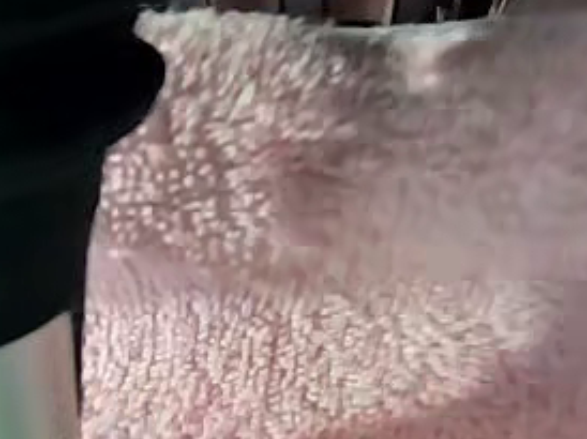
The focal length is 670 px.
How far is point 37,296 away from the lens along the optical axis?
76 millimetres

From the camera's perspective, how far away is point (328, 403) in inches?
4.26

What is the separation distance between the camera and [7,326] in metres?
0.07

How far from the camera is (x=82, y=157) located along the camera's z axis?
0.07 m

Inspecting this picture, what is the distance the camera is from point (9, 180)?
69mm

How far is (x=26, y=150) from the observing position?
0.222 ft

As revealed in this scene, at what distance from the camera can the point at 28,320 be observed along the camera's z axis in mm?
76

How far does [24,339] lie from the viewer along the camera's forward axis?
0.08 meters
